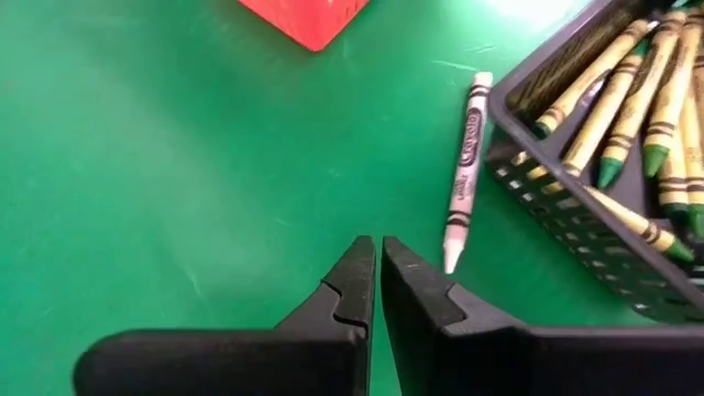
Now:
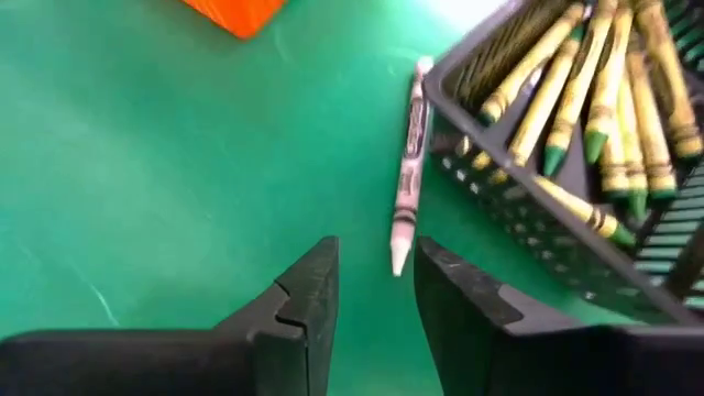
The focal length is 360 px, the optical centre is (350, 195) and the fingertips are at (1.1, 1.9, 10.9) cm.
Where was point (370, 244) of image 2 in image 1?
[425, 245]
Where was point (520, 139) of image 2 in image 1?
[575, 151]
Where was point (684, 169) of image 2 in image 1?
out of view
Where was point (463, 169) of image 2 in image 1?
[518, 179]
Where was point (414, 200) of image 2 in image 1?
[467, 205]
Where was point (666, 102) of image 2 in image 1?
out of view
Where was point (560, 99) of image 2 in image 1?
[619, 114]
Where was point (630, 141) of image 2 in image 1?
[693, 156]
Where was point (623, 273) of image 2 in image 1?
[674, 284]
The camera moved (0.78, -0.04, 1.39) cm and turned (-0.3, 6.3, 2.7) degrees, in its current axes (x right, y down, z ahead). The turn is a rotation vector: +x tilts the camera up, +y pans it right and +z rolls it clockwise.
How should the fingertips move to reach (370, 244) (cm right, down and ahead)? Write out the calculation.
In image 1: (425, 245)
Lens distortion: small
Corrected for the turn = (425, 245) rotated by (0.3, -6.3, -2.7) degrees = (387, 240)
Shift in x = 387 - 370 = 17 px
Pixels from centre = 387 - 350 = 37 px
Depth = (focal length * move right - pixels from centre * move ahead) / shift = (360 * 0.78 - 37 * 1.39) / 17 = (280.8 - 51.43) / 17 = 229.37 / 17 = 13.5 cm
Right of the camera = (x - centre x) * depth / focal length = (370 - 350) * 13.5 / 360 = 0.8 cm
Down from the camera = (y - centre y) * depth / focal length = (244 - 195) * 13.5 / 360 = 1.8 cm
From the fingertips = (right, down, depth) - fingertips = (0.8, 1.8, 13.5) - (1.1, 1.9, 10.9) = (-0.3, -0.1, 2.6) cm
If I closed now, would that point be between the fingertips? no
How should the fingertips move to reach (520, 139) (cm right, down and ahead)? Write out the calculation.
In image 1: (575, 151)
Lens distortion: small
Corrected for the turn = (575, 151) rotated by (0.3, -6.3, -2.7) degrees = (521, 143)
Shift in y = 143 - 139 = 4 px, too small to triangulate
Depth ~ 14.6 cm
Right of the camera = (x - centre x) * depth / focal length = (520 - 350) * 14.6 / 360 = 6.9 cm
Down from the camera = (y - centre y) * depth / focal length = (139 - 195) * 14.6 / 360 = -2.3 cm
From the fingertips = (right, down, depth) - fingertips = (6.9, -2.3, 14.6) - (1.1, 1.9, 10.9) = (5.8, -4.2, 3.7) cm
If I closed now, would that point be between the fingertips? no
